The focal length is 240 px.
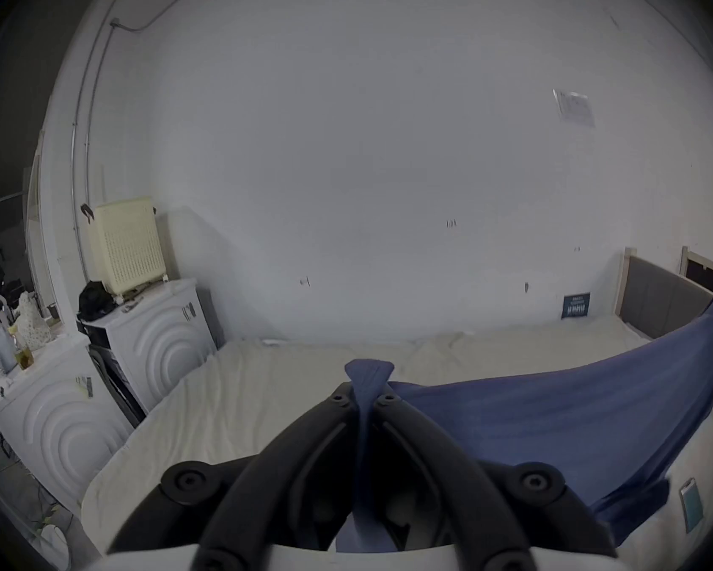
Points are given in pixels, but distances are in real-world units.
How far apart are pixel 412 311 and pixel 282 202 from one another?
73.6 centimetres

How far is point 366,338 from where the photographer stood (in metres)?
1.098

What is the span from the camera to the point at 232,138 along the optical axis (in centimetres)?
91.3

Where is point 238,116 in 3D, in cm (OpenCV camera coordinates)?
(-56.5, -79.5, 86.8)

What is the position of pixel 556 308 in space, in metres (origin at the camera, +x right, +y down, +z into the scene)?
(0.925, 0.116, 0.866)

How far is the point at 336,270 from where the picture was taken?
1.025 metres

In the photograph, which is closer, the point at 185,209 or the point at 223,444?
the point at 223,444

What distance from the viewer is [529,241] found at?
0.813m

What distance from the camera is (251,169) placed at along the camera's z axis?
0.950m

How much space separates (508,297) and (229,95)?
1.618 metres

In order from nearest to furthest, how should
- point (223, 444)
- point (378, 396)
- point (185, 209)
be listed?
point (378, 396), point (223, 444), point (185, 209)

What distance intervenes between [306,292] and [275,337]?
0.344 meters

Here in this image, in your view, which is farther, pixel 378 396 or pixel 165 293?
pixel 165 293

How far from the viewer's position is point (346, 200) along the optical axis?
920 millimetres

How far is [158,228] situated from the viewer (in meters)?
1.189

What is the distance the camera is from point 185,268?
122.7 cm

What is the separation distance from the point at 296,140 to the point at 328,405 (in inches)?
41.15

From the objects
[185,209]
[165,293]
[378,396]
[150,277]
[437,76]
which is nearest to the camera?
[378,396]

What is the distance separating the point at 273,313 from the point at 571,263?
1451mm

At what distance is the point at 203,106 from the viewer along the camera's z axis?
2.856 ft

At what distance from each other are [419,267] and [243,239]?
0.829 m

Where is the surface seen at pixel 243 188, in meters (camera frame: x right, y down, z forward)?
(-0.527, -0.447, 0.988)

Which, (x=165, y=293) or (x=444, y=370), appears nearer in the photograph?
(x=444, y=370)
